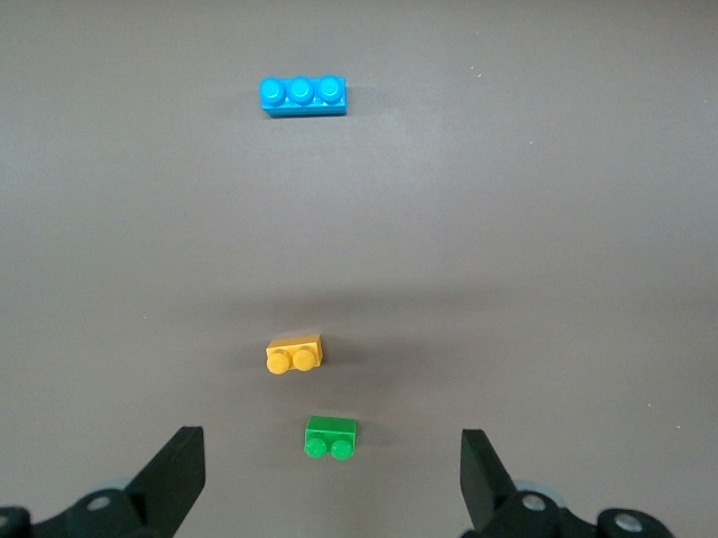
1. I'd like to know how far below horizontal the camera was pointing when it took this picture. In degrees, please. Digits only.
81
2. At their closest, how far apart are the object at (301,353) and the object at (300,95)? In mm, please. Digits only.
263
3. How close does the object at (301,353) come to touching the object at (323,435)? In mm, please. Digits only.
75
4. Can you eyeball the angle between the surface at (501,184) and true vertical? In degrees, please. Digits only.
90
